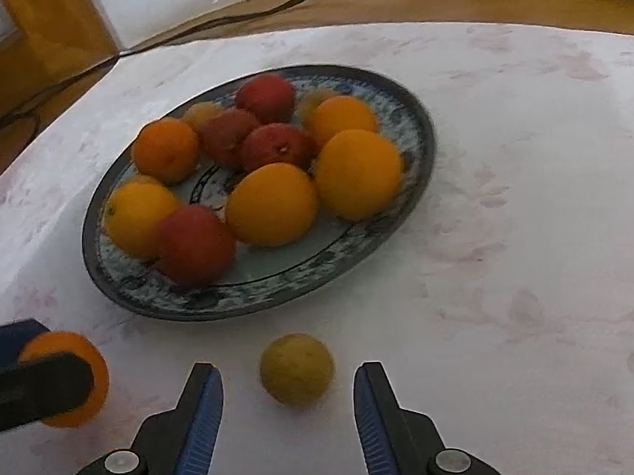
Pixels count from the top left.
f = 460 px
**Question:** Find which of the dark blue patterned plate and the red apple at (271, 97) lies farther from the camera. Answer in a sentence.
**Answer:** Of the pair the dark blue patterned plate and the red apple at (271, 97), the one farther out is the red apple.

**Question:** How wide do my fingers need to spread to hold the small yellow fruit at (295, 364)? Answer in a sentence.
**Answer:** The real-world width of the small yellow fruit at (295, 364) is close to 0.9 inches.

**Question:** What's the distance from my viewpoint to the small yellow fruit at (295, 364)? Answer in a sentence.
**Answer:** The depth of the small yellow fruit at (295, 364) is 5.3 inches.

